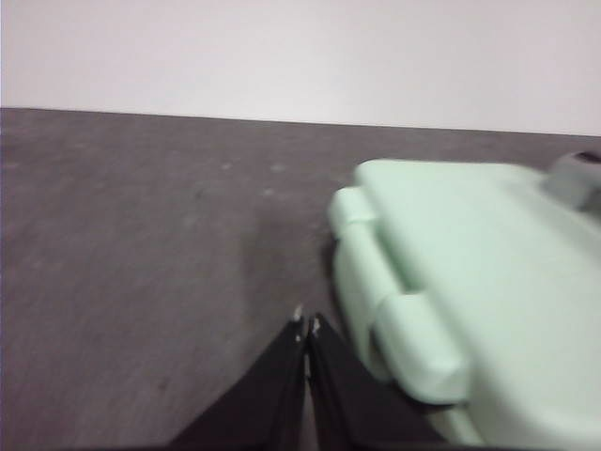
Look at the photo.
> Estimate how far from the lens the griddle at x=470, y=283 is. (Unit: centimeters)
21.6
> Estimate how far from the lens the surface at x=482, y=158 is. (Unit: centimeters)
62.9
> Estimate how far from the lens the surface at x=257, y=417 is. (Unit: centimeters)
7.3
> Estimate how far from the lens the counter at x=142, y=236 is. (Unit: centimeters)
37.8
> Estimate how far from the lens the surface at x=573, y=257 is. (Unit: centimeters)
24.6
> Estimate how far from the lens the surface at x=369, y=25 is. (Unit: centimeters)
66.2
